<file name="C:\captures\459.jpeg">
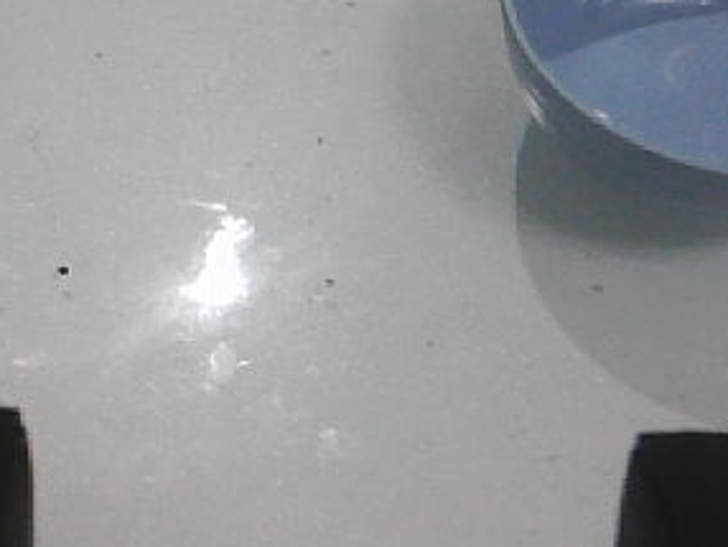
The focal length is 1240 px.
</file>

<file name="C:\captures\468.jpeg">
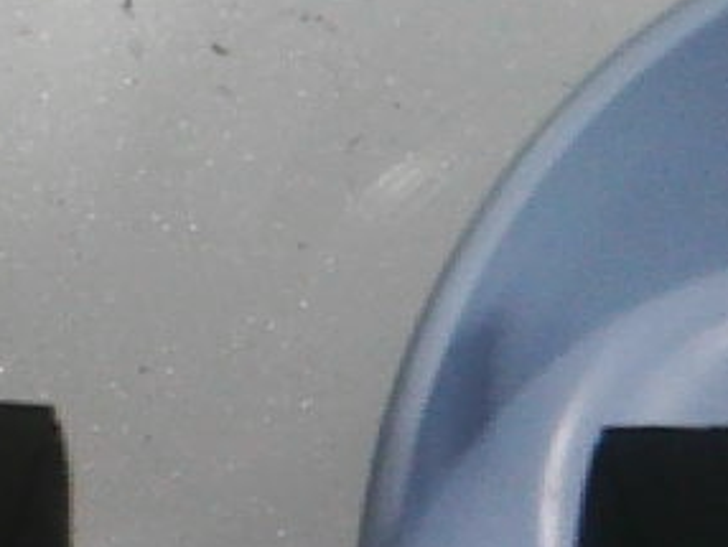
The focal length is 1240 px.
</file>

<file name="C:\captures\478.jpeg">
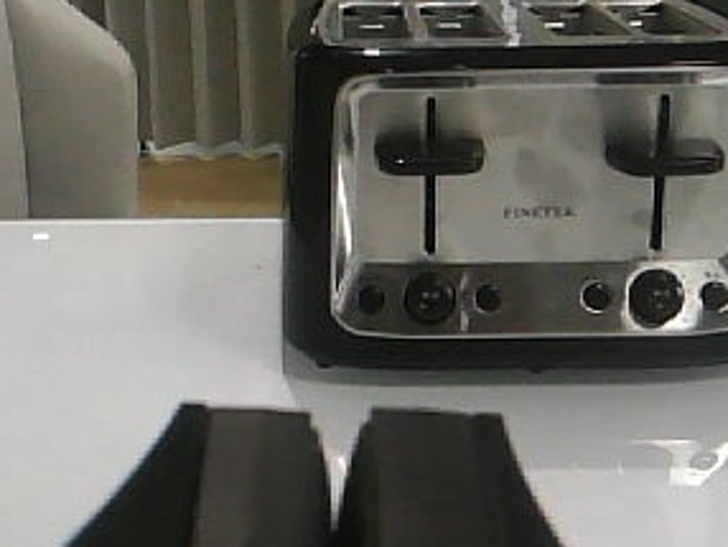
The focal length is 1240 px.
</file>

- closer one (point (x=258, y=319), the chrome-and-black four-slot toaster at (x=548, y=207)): chrome-and-black four-slot toaster at (x=548, y=207)
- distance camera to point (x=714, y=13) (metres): 0.71
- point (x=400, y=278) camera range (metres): 0.64
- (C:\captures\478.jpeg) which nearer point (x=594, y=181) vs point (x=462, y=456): point (x=462, y=456)
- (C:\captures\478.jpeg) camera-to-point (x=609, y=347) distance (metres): 0.65
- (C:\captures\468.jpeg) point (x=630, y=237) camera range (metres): 0.16
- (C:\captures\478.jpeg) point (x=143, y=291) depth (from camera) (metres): 0.79
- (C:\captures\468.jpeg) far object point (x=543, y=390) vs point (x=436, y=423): point (x=543, y=390)
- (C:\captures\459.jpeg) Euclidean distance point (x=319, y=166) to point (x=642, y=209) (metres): 0.10
